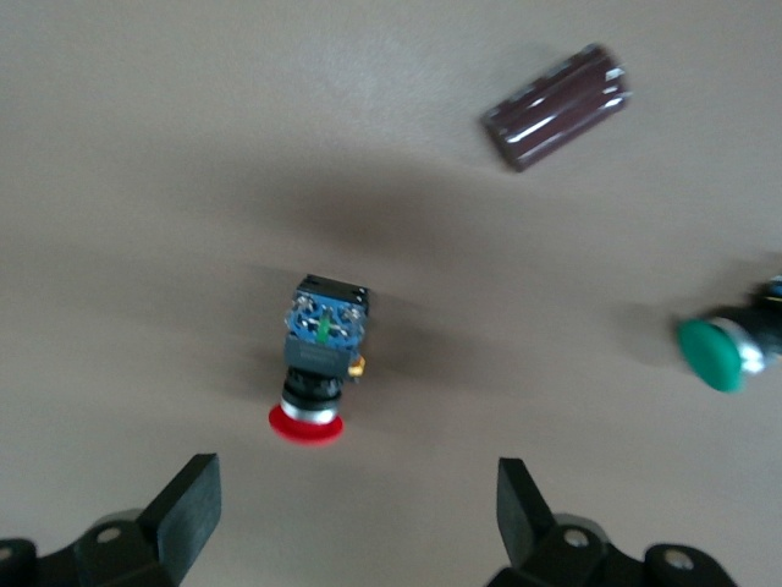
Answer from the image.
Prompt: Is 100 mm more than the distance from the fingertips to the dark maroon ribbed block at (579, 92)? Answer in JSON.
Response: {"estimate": false}

